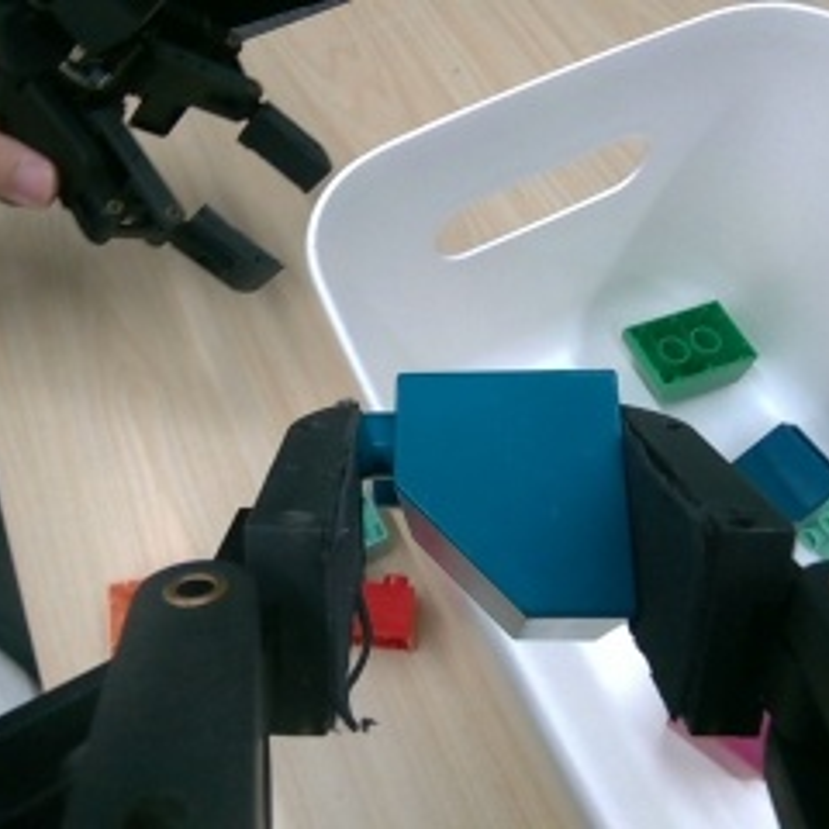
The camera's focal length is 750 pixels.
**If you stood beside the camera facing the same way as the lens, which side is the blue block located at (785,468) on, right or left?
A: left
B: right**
B

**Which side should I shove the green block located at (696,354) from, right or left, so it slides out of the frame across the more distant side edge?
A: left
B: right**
B

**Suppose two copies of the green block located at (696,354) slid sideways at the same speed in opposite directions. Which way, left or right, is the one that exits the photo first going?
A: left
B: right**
B

